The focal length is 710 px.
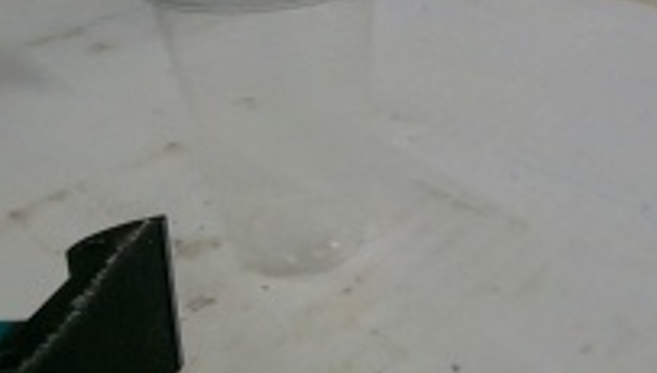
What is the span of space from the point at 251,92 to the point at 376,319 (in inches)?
2.99

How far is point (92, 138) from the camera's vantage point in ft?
1.069

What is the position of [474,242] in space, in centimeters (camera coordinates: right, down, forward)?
(5.0, 1.9, 23.8)

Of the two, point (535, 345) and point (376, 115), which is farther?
point (376, 115)

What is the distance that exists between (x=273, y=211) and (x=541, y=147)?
127mm

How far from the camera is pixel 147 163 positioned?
30.1 cm

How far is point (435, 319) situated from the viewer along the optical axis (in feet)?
0.681

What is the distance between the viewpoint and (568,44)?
14.80 inches

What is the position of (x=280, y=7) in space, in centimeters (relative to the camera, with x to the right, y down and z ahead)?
(-1.2, -4.4, 17.8)

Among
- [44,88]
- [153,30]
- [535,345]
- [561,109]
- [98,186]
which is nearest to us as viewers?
[535,345]

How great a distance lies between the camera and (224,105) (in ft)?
0.654

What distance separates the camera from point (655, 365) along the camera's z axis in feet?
0.608

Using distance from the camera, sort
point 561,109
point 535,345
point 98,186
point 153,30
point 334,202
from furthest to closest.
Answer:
point 153,30, point 561,109, point 98,186, point 334,202, point 535,345

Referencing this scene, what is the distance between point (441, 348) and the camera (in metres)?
0.197

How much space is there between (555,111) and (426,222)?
0.102 meters

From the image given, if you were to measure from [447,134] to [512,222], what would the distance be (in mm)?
67

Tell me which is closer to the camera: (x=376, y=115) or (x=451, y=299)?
(x=451, y=299)

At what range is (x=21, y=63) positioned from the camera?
0.409 meters

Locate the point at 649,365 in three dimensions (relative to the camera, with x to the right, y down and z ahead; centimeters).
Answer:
(8.8, 4.9, 18.6)

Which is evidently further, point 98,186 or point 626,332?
point 98,186

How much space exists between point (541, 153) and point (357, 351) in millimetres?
129

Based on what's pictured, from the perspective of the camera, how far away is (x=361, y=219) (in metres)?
0.237

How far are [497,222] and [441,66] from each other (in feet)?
0.455
